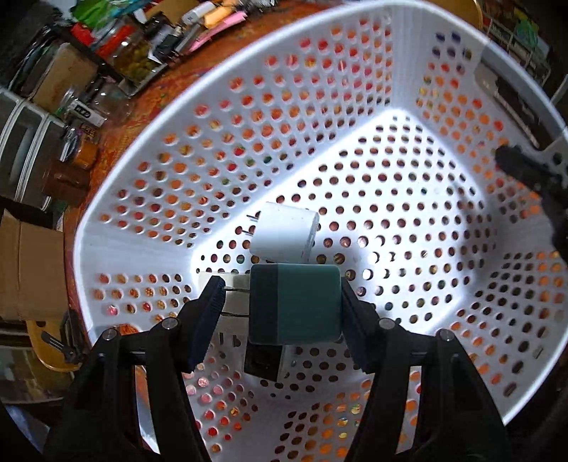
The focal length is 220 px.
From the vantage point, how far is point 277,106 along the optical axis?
12.6 cm

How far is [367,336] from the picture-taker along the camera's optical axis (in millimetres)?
68

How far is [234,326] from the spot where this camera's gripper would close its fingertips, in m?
0.061

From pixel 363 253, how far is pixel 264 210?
0.085 metres

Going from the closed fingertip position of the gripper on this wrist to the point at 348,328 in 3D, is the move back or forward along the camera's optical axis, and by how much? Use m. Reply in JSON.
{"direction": "back", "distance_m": 0.047}

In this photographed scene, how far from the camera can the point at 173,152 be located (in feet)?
0.377

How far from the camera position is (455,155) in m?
0.146

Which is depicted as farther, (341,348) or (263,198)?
(263,198)

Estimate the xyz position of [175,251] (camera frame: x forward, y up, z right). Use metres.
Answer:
(0.187, -0.026, -0.094)

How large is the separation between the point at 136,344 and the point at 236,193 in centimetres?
14.0

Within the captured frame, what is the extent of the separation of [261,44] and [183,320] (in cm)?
14.0

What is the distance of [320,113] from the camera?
0.149 metres

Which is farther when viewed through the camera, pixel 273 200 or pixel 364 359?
pixel 273 200

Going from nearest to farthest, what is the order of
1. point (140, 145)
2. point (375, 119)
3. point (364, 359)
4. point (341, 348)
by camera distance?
point (364, 359) → point (140, 145) → point (341, 348) → point (375, 119)

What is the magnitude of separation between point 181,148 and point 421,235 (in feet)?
0.605

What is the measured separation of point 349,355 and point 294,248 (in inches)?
4.00

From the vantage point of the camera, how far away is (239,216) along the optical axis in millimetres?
200

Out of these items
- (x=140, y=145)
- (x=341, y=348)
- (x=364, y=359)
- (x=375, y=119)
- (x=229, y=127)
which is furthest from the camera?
(x=375, y=119)

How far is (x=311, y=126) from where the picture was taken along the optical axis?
0.156 metres

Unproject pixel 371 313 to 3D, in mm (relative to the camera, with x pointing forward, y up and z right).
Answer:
(80, -37, 39)

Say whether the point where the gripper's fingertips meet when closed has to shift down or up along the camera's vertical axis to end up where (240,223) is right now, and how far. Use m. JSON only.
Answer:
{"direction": "up", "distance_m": 0.035}

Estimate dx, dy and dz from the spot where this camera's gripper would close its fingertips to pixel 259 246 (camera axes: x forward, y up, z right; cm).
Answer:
(3.3, 1.8, -1.3)

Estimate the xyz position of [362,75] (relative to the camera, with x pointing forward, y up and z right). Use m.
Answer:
(0.130, 0.114, 0.066)

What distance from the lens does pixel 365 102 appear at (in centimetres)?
15.8

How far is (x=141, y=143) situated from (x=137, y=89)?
40.5cm

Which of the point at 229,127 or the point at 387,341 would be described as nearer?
the point at 387,341

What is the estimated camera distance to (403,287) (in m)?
0.147
